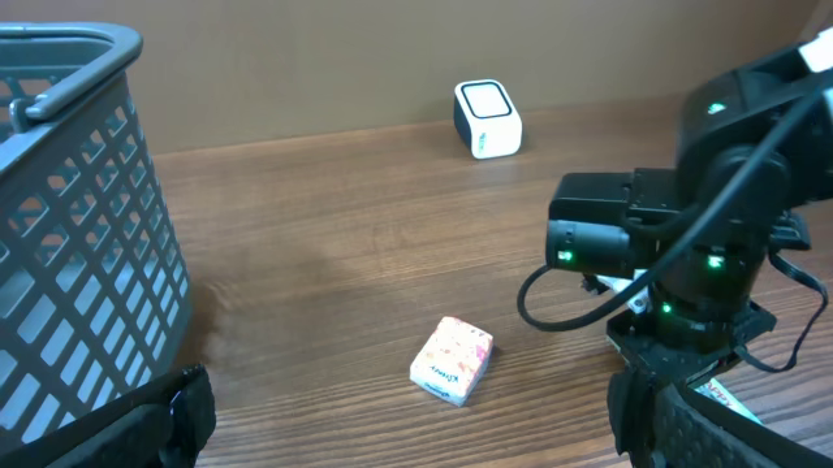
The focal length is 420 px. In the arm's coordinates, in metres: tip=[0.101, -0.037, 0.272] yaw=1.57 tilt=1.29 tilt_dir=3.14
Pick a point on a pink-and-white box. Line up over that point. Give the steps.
Pink-and-white box: at (449, 364)
Going straight down, the gripper lands: below the image
Gap right in the image ≈ 0.031 m
Gap up in the image ≈ 0.166 m
Image right, in the arm's axes = (cos(yaw), sin(yaw)) = (cos(1.57), sin(1.57)) = (0.001, 1.000)
Image up, in the arm's axes = (-sin(yaw), cos(yaw)) = (-1.000, 0.001)
Move = gap right × image right + gap up × image up = 0.031 × (0.001, 1.000) + 0.166 × (-1.000, 0.001) = (-0.166, 0.031) m
Target = tip + move = (0.101, -0.037) + (-0.166, 0.031) = (-0.065, -0.006) m
Distance to move = √((-0.166)² + 0.031²) = 0.169 m
Lined up to begin with (within 0.02 m)? 0.169 ≥ 0.02, so no
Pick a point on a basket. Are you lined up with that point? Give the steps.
Basket: at (94, 273)
Going straight down, the gripper lands: below the image
Gap right in the image ≈ -0.214 m
Gap up in the image ≈ 0.141 m
Image right, in the arm's axes = (cos(yaw), sin(yaw)) = (cos(1.57), sin(1.57)) = (0.001, 1.000)
Image up, in the arm's axes = (-sin(yaw), cos(yaw)) = (-1.000, 0.001)
Move = gap right × image right + gap up × image up = -0.214 × (0.001, 1.000) + 0.141 × (-1.000, 0.001) = (-0.141, -0.214) m
Target = tip + move = (0.101, -0.037) + (-0.141, -0.214) = (-0.040, -0.251) m
Distance to move = √((-0.141)² + (-0.214)²) = 0.256 m
Lined up (within 0.02 m)? 0.256 ≥ 0.02, so no
